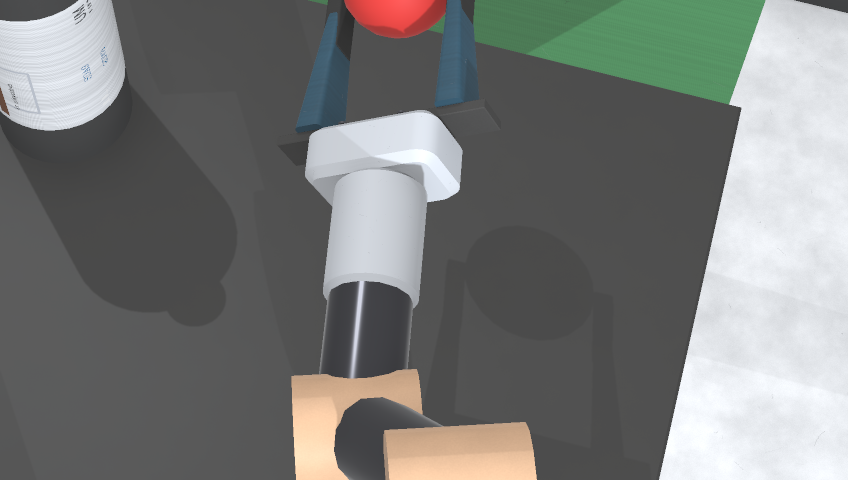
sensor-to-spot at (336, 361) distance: 0.799 m
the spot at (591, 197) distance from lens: 1.088 m
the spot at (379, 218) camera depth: 0.830 m
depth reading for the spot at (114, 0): 1.151 m
